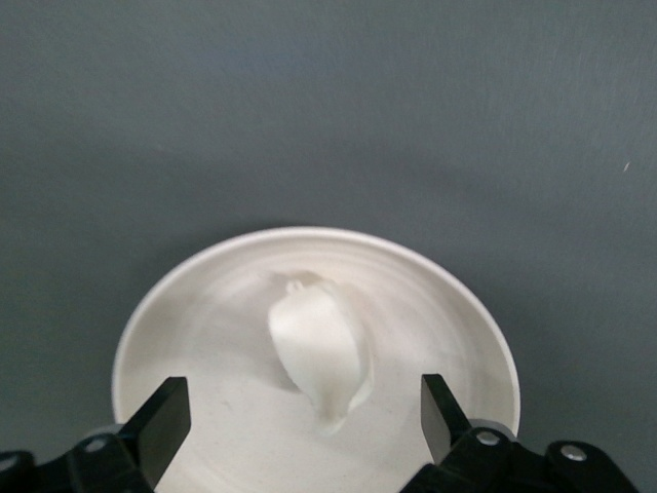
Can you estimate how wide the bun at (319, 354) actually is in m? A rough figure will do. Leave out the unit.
0.05
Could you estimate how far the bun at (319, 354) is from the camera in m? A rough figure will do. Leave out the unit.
0.20
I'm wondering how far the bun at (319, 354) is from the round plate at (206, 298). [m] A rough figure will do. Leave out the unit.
0.06
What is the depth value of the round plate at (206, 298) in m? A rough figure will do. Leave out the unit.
0.19
